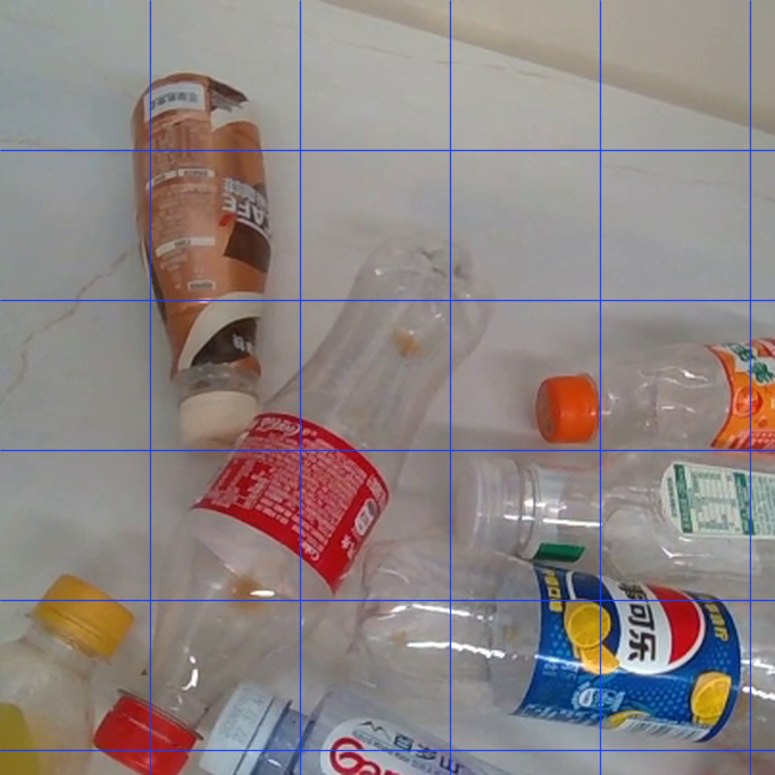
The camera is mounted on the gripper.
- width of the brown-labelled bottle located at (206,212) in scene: 2.0 in.
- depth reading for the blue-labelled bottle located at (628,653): 10.3 in.
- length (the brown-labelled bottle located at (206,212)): 6.6 in.
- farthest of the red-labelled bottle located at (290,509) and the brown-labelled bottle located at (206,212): The brown-labelled bottle.
